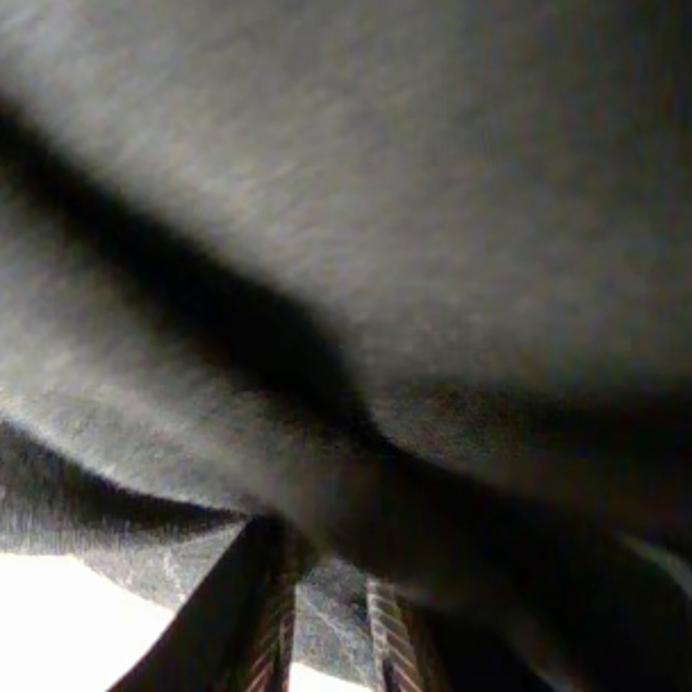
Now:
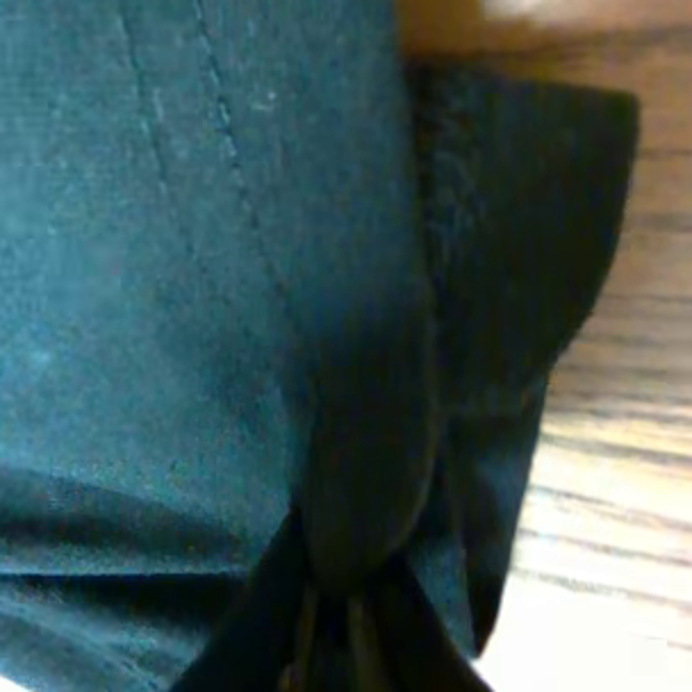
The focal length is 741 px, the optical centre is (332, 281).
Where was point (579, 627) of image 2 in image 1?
out of view
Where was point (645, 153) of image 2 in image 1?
out of view
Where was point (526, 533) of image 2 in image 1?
out of view
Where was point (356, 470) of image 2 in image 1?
moved
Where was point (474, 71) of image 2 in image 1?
moved
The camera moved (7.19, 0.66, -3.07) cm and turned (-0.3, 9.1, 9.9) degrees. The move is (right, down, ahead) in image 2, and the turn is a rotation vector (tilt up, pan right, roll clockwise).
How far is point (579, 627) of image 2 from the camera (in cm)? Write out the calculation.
In image 1: out of view, so can't triangulate
Depth by eye ~ 11.8 cm
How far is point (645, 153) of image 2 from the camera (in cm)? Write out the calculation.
In image 1: out of view, so can't triangulate
Depth by eye ~ 7.7 cm
